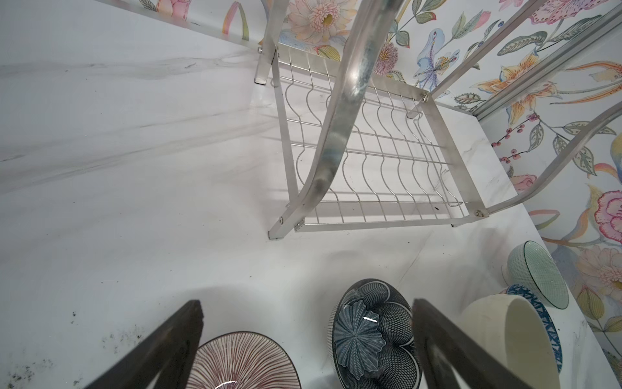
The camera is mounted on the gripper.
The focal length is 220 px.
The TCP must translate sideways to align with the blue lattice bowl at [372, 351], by 8 centimeters right.
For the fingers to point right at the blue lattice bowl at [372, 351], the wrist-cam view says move down.
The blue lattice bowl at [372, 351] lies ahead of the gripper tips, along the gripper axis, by 9 centimeters.
